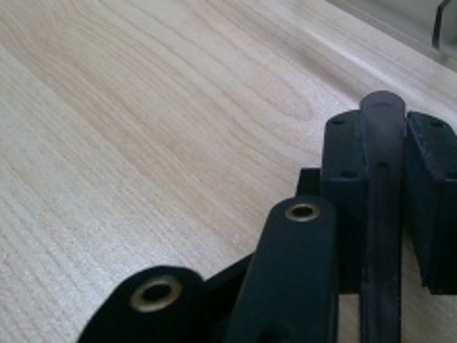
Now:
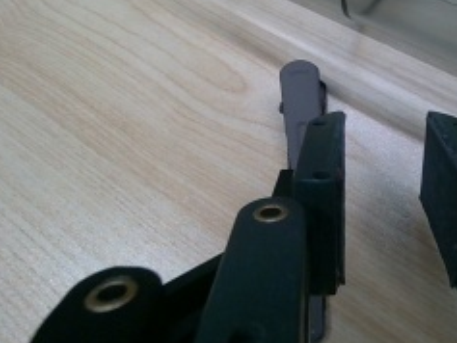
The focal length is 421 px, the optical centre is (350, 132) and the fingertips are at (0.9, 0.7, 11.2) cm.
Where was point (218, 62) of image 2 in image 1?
[282, 83]
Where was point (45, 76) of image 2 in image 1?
[91, 78]
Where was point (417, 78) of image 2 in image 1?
out of view
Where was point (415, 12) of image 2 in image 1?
out of view
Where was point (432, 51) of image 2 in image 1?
out of view
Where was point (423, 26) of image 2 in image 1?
out of view
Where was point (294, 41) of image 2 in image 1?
[368, 67]
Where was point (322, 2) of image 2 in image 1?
[403, 27]
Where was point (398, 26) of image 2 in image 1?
out of view
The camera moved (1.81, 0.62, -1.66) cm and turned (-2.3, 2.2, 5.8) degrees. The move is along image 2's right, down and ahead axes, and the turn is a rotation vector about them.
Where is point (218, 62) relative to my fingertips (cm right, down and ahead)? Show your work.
In image 1: (282, 83)
Lens distortion: small
With the camera's turn undone = (282, 83) rotated by (2.3, -2.2, -5.8) degrees = (259, 73)
Disparity in x = 259 - 218 = 41 px
Pixels from centre = 259 - 350 = -91 px
Depth = (focal length * move right - pixels from centre * move ahead) / disparity = (421 * 1.81 - (-91) * (-1.66)) / 41 = (762.01 - 151.06) / 41 = 610.95 / 41 = 14.9 cm
Right of the camera = (x - centre x) * depth / focal length = (218 - 350) * 14.9 / 421 = -4.7 cm
Down from the camera = (y - centre y) * depth / focal length = (62 - 132) * 14.9 / 421 = -2.5 cm
Offset = (right, down, depth) - fingertips = (-4.7, -2.5, 14.9) - (0.9, 0.7, 11.2) = (-5.6, -3.2, 3.7) cm
Would the fingertips close on that exact spot? no
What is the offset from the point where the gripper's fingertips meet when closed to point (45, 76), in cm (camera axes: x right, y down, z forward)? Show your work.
In image 1: (91, 78)
Lens distortion: small, but there's too little parallax to triangulate reliably
Estimated depth ≈ 15.3 cm
Right of the camera = (x - centre x) * depth / focal length = (45 - 350) * 15.3 / 421 = -11.1 cm
Down from the camera = (y - centre y) * depth / focal length = (76 - 132) * 15.3 / 421 = -2.0 cm
Offset = (right, down, depth) - fingertips = (-11.1, -2.0, 15.3) - (0.9, 0.7, 11.2) = (-12.0, -2.7, 4.1) cm
Would the fingertips close on that exact spot? no
